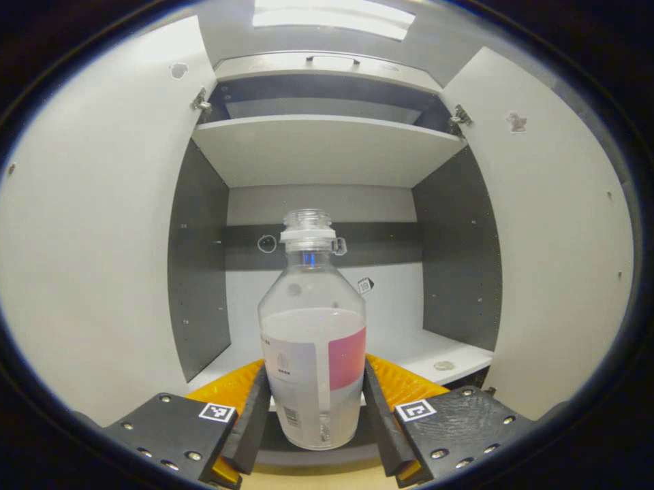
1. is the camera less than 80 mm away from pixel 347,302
no
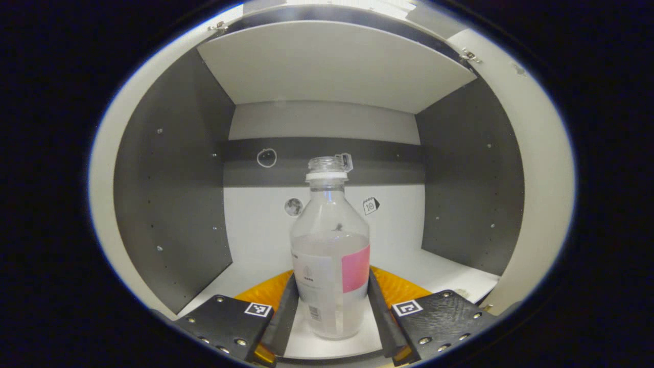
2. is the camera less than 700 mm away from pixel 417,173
yes
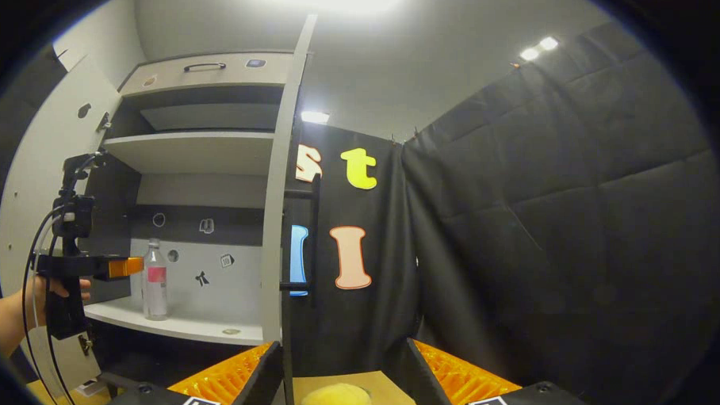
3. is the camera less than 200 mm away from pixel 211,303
no
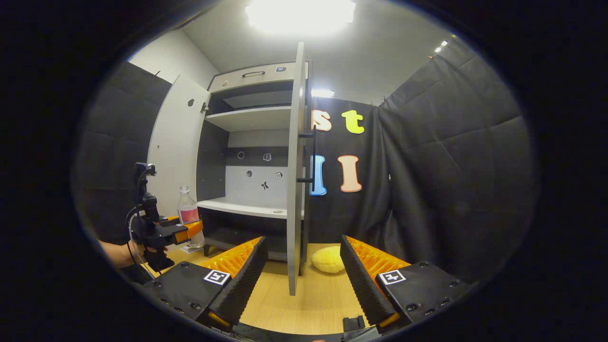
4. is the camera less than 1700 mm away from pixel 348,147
yes
